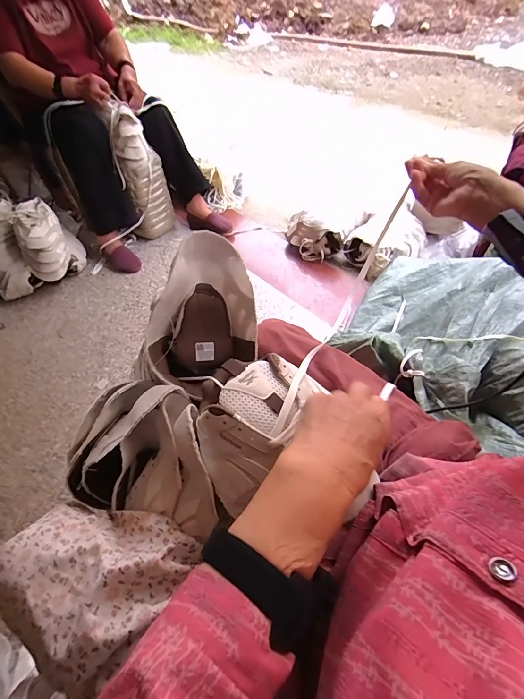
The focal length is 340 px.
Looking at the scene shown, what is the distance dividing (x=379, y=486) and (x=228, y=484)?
0.470 ft

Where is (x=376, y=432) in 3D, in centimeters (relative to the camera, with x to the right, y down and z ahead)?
(9.3, 6.7, 28.0)

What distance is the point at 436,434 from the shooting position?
39.4 centimetres

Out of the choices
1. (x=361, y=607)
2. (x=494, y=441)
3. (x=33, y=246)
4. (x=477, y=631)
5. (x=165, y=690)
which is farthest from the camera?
(x=33, y=246)

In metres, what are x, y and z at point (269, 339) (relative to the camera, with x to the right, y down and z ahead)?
(0.011, -0.014, 0.470)

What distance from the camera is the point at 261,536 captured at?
0.209 meters

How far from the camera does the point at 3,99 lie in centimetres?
124.2

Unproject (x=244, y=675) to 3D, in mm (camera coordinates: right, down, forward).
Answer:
(-8, 157, 167)

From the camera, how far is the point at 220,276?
1.522ft

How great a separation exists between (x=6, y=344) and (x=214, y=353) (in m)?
0.989

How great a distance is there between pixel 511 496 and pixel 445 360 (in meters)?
0.557

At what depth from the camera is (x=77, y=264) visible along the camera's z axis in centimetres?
127.5

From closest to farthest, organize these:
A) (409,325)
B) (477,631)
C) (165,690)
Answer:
(165,690) < (477,631) < (409,325)

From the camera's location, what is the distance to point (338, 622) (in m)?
0.242

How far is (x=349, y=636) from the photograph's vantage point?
0.772 feet

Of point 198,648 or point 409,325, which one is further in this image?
point 409,325

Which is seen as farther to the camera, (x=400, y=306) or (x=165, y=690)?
(x=400, y=306)

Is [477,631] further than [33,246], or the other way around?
[33,246]

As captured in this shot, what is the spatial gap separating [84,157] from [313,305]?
941mm

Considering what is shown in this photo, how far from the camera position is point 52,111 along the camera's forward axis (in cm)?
116.9

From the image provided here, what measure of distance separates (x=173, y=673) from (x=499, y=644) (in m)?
0.152

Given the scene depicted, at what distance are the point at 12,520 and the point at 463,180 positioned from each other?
41.99 inches

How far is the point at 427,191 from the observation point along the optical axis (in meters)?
0.485
